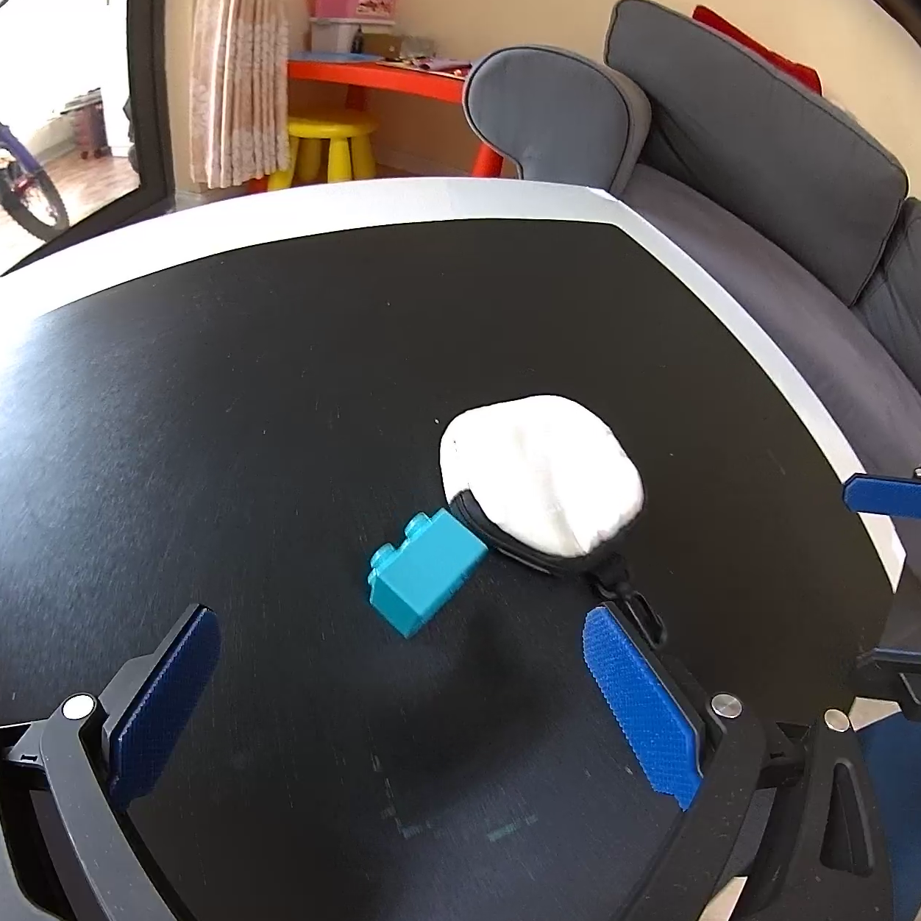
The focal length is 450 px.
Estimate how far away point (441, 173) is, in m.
1.235
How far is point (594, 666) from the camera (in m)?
0.102
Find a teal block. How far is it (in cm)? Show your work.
Location: (415, 577)
Endpoints: (400, 546), (449, 596)
Size in pixels = sqrt((449 - 400)^2 + (596 - 546)^2) = 70 px
True size ≈ 2.1 cm
Depth = focal length * true size / size in pixels = 450 * 2.1 / 70 = 13.5 cm
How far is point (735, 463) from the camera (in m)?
0.220
